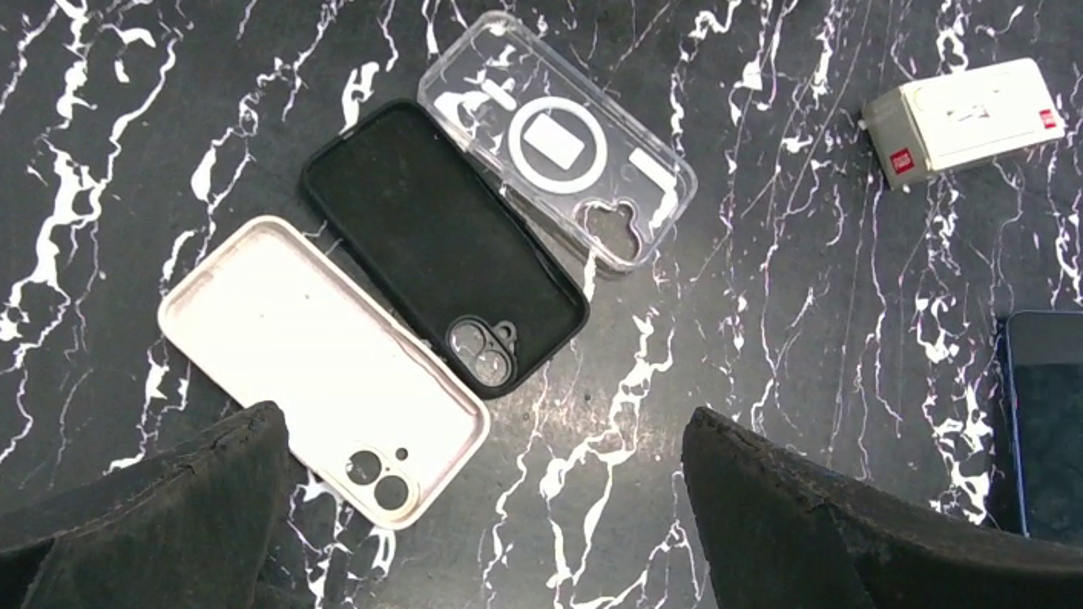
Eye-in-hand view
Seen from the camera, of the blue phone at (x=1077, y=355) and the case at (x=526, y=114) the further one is the blue phone.
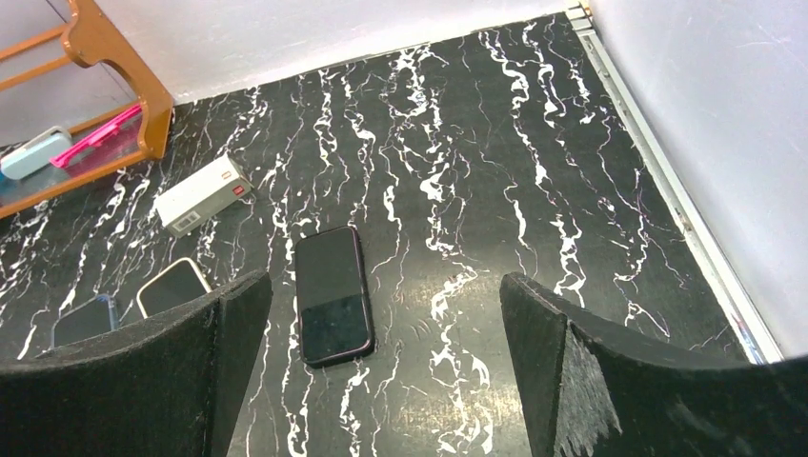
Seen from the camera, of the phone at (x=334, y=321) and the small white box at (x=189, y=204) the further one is the small white box.
